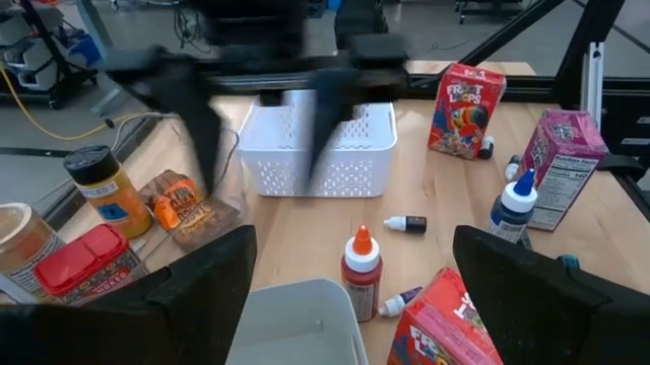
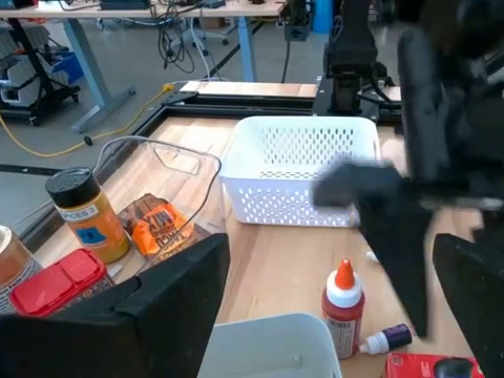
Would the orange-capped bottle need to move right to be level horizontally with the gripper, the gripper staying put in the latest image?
No.

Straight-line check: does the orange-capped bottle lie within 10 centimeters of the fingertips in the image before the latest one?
No.

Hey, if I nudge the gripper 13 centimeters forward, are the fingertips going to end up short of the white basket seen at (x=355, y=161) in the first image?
Yes.

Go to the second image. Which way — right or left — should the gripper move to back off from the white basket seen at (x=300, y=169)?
right

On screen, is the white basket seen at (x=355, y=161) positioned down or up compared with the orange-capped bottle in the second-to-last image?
up

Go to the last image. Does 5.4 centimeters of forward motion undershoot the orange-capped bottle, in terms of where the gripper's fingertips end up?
Yes.

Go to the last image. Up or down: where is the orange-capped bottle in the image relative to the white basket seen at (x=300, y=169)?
down

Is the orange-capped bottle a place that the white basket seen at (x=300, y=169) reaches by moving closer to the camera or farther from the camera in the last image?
closer

